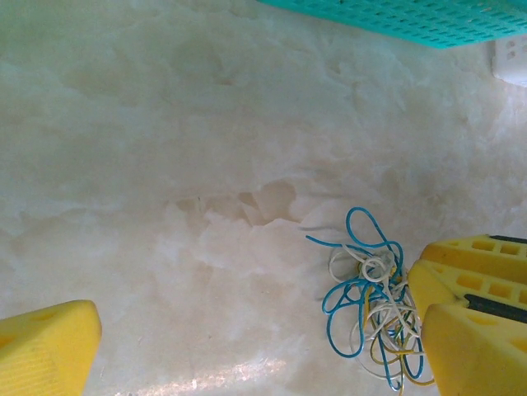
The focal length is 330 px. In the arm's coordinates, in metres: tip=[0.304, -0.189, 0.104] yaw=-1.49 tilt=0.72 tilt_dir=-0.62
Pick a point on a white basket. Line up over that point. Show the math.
White basket: pixel (509, 62)
Where the gripper would land: (176, 276)
Error right in the image ~ 0.301 m
Error up in the image ~ 0.181 m
Image right, in the arm's axes = (cos(yaw), sin(yaw)) = (cos(-1.49), sin(-1.49)) = (0.081, -0.997)
Image up, in the arm's axes = (-sin(yaw), cos(yaw)) = (0.997, 0.081)
Move = error right * image right + error up * image up = 0.301 * (0.081, -0.997) + 0.181 * (0.997, 0.081) = (0.205, -0.285) m
Goal = tip + move = (0.304, -0.189) + (0.205, -0.285) = (0.509, -0.474) m
Distance to move = sqrt(0.205**2 + (-0.285)**2) = 0.351 m
Already lined up (within 0.02 m)? 0.351 >= 0.02, so no
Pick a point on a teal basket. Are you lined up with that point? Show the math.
Teal basket: pixel (440, 24)
Where the gripper would land: (176, 276)
Error right in the image ~ 0.157 m
Error up in the image ~ 0.161 m
Image right, in the arm's axes = (cos(yaw), sin(yaw)) = (cos(-1.49), sin(-1.49)) = (0.081, -0.997)
Image up, in the arm's axes = (-sin(yaw), cos(yaw)) = (0.997, 0.081)
Move = error right * image right + error up * image up = 0.157 * (0.081, -0.997) + 0.161 * (0.997, 0.081) = (0.173, -0.143) m
Goal = tip + move = (0.304, -0.189) + (0.173, -0.143) = (0.477, -0.332) m
Distance to move = sqrt(0.173**2 + (-0.143)**2) = 0.224 m
Lined up (within 0.02 m)? 0.224 >= 0.02, so no
